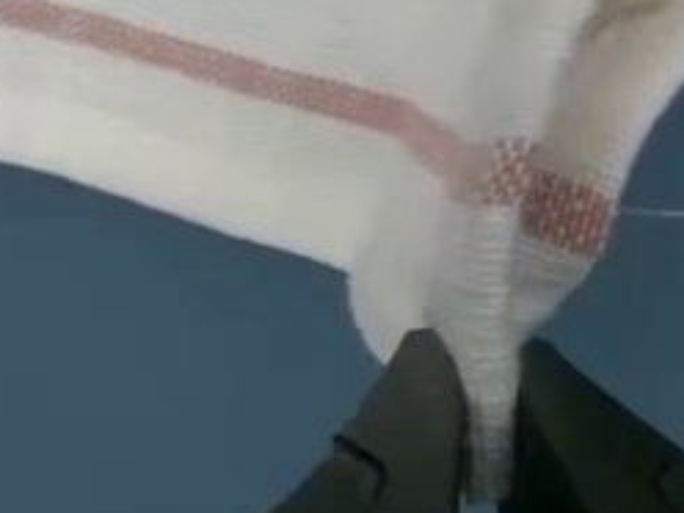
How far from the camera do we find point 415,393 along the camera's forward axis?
0.280ft

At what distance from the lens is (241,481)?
204 millimetres

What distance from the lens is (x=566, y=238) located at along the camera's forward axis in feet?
0.35

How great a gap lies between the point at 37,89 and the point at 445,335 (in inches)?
4.58

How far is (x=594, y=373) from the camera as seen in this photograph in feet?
0.59

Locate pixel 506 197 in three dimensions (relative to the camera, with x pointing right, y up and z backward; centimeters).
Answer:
(1.9, 0.7, -10.3)

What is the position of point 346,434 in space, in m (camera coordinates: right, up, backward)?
(0.001, -0.015, -0.077)

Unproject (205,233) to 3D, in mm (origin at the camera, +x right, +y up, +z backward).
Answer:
(-28, 5, -187)

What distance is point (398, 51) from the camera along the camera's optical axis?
0.533 feet

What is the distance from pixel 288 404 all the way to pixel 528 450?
116 millimetres

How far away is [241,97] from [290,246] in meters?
0.03

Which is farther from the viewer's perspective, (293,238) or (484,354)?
(293,238)

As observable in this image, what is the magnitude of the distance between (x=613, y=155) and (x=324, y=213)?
0.08 metres

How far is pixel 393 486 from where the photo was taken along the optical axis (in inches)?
2.67

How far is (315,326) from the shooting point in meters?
0.19

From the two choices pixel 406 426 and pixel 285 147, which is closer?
pixel 406 426

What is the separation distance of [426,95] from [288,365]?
66 mm

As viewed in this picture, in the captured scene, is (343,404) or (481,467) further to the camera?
(343,404)

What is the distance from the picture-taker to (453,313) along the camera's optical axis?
0.10 m

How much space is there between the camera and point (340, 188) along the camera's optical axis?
0.569ft
